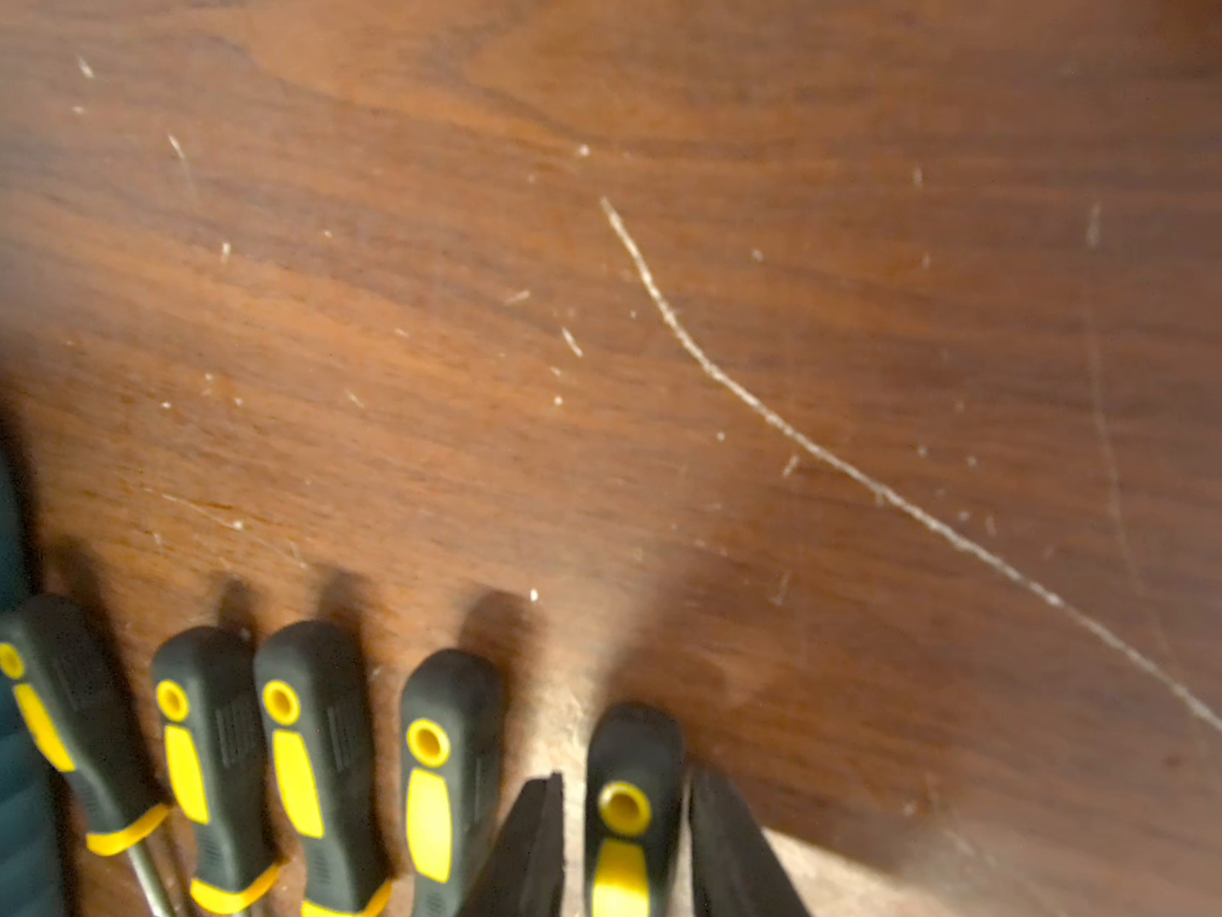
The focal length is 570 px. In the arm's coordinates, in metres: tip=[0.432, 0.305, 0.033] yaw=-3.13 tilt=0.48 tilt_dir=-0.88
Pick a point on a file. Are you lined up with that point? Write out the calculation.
File: at (620, 894)
Going straight down, the gripper lands at: (626, 818)
Offset right in the image: about -0.001 m
Offset up in the image: about -0.011 m
Image right, in the arm's axes = (cos(yaw), sin(yaw)) = (cos(-3.13), sin(-3.13)) = (-1.000, -0.012)
Image up, in the arm's axes = (-sin(yaw), cos(yaw)) = (0.012, -1.000)
Move = offset right * image right + offset up * image up = -0.001 * (-1.000, -0.012) + (-0.011) * (0.012, -1.000) = (0.001, 0.011) m
New position = tip + move = (0.432, 0.305) + (0.001, 0.011) = (0.433, 0.316) m
Distance to move = sqrt(0.001^2 + 0.011^2) = 0.011 m
Lined up (within 0.02 m)? 0.011 < 0.02, so yes
